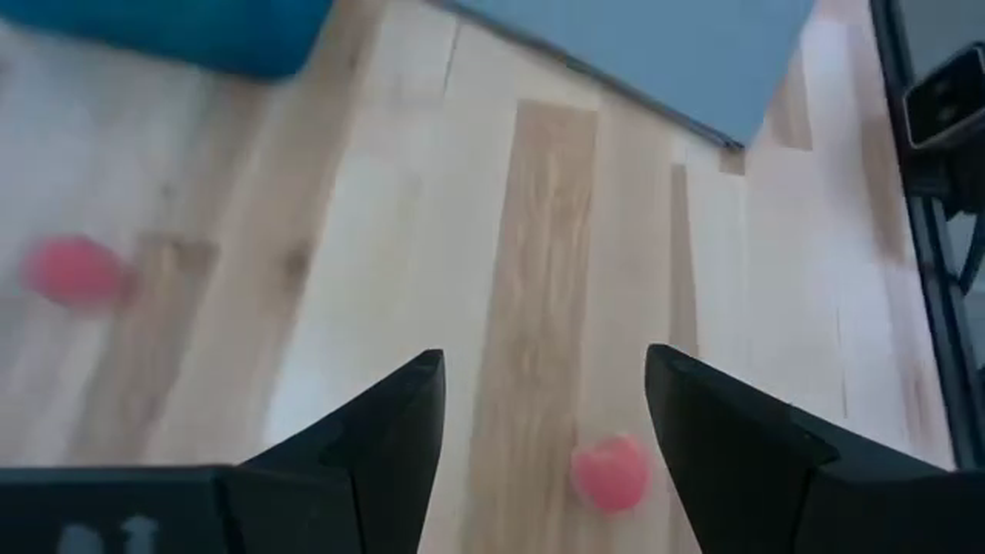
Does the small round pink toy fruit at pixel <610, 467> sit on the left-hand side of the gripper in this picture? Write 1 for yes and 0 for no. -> 0
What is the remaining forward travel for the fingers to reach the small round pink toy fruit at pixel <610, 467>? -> 8.1 cm
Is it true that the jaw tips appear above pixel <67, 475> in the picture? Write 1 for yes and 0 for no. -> 1
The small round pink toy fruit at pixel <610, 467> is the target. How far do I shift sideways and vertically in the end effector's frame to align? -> 3.9 cm right, 9.6 cm down
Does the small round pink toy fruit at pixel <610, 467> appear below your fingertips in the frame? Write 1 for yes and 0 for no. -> 1
